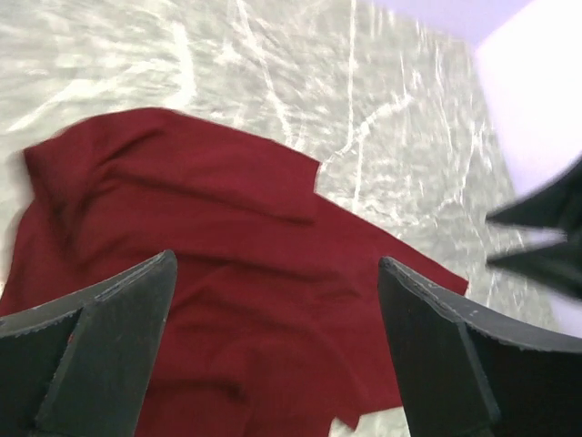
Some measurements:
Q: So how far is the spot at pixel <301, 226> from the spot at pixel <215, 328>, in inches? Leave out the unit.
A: 6.1
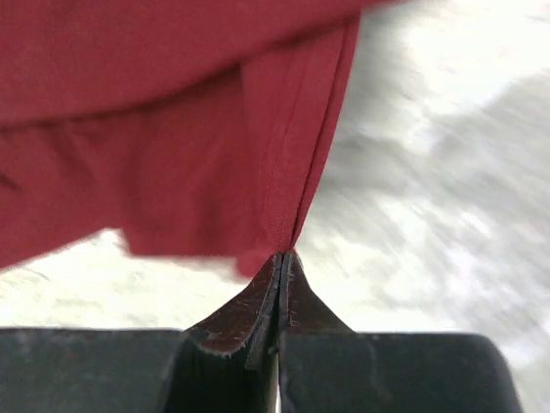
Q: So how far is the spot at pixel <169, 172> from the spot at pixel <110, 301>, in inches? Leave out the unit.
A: 4.5
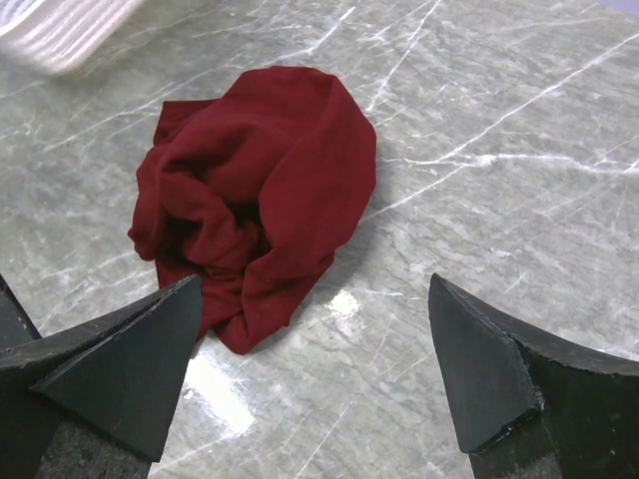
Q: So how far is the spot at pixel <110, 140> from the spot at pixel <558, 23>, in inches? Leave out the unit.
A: 22.2
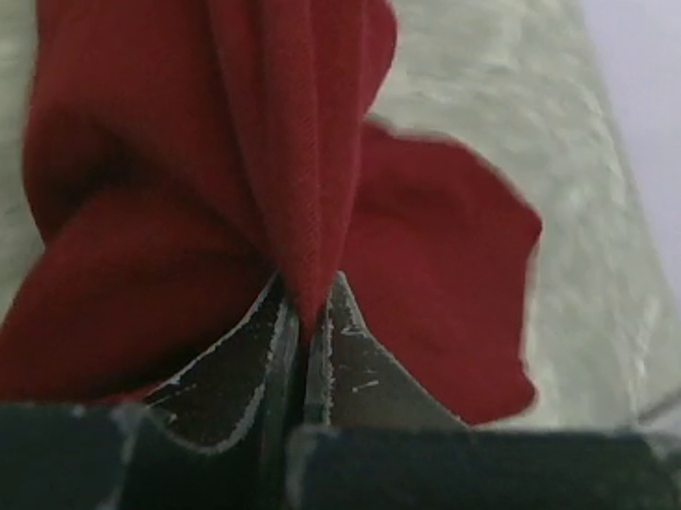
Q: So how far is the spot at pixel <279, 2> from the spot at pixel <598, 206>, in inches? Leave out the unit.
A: 23.6
